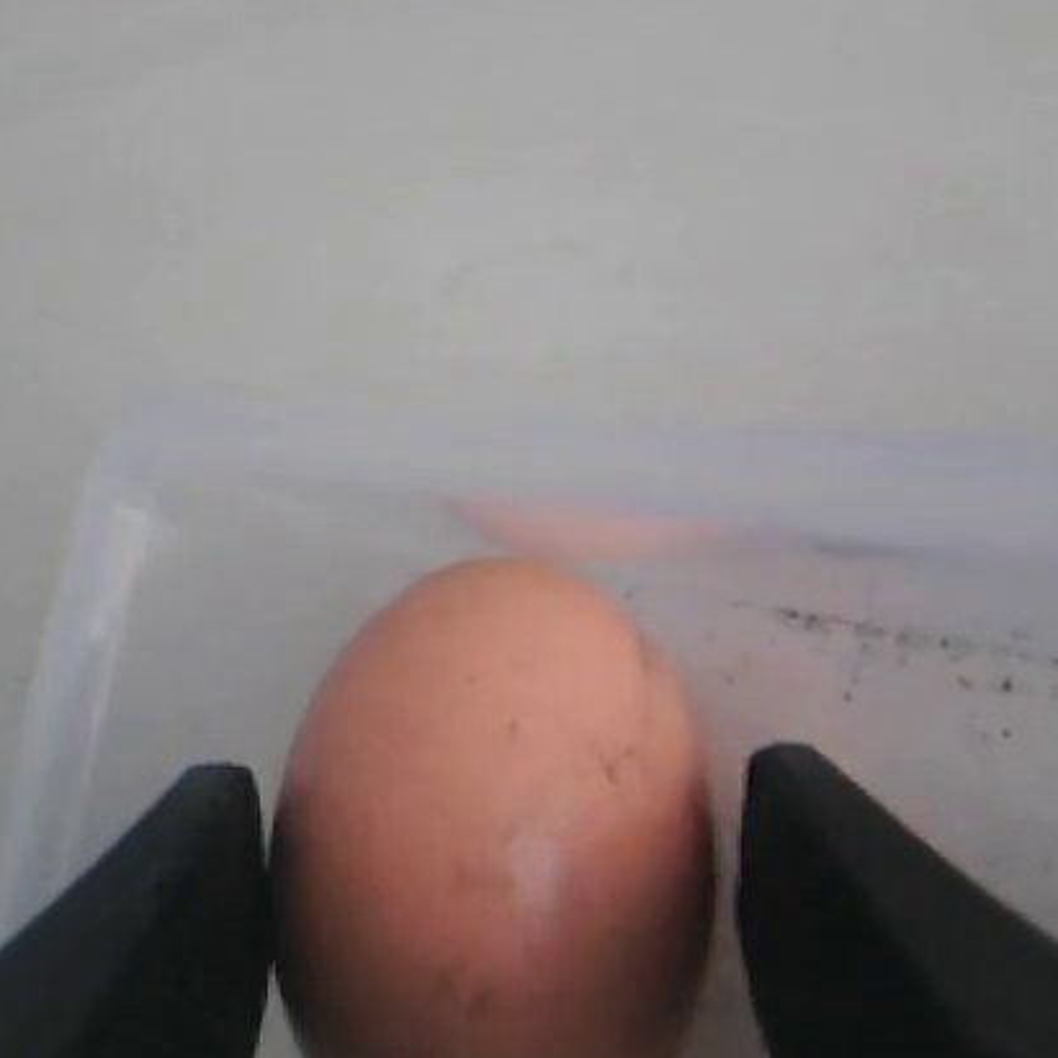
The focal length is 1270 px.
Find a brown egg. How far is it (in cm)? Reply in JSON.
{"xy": [495, 850], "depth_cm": 10.2}
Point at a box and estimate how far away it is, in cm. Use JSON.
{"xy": [1048, 649], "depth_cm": 12.2}
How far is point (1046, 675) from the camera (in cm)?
12.2
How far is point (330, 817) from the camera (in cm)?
10.9
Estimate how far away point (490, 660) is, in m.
0.111
